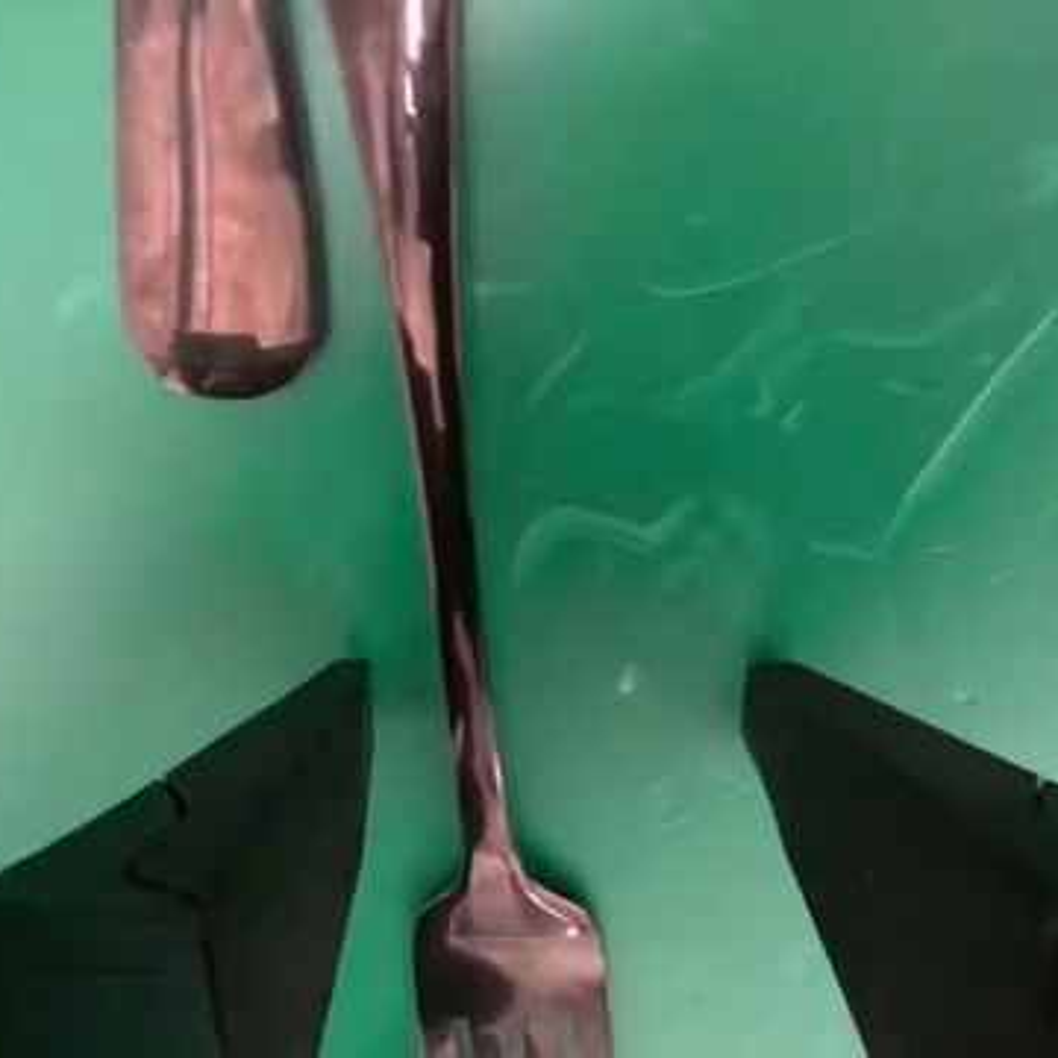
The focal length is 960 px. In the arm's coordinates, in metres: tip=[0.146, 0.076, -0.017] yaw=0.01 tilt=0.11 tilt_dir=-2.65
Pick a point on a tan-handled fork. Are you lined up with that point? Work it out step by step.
Tan-handled fork: pixel (509, 950)
Where the gripper would land: (571, 703)
Gap right in the image ~ -0.006 m
Gap up in the image ~ -0.026 m
Image right, in the arm's axes = (cos(yaw), sin(yaw)) = (cos(0.01), sin(0.01)) = (1.000, 0.010)
Image up, in the arm's axes = (-sin(yaw), cos(yaw)) = (-0.010, 1.000)
Move = gap right * image right + gap up * image up = -0.006 * (1.000, 0.010) + (-0.026) * (-0.010, 1.000) = (-0.006, -0.026) m
New position = tip + move = (0.146, 0.076) + (-0.006, -0.026) = (0.140, 0.050) m
Distance to move = sqrt((-0.006)**2 + (-0.026)**2) = 0.027 m
Lined up (within 0.02 m)? 0.027 >= 0.02, so no
